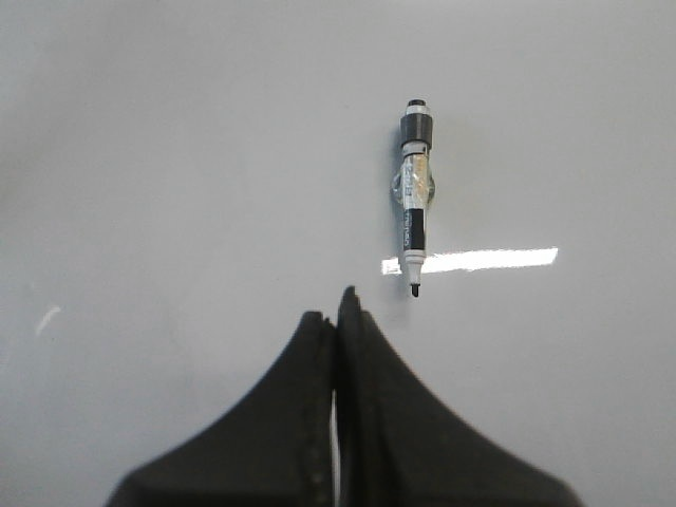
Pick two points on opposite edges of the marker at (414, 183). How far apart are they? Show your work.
True size ≈ 13.5 cm
Edges: (414, 99), (414, 296)
Size in the image = 296 - 99 = 197 px
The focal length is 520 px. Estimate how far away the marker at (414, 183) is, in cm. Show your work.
Distance from the camera = focal length × true size / size in the image = 520 × 13.5 / 197 = 35.6 cm
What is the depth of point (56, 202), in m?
0.375
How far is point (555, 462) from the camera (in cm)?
34.3
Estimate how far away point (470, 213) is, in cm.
37.0
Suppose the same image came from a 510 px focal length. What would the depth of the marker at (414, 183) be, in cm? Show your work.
Distance from the camera = focal length × true size / size in the image = 510 × 13.5 / 197 = 34.9 cm
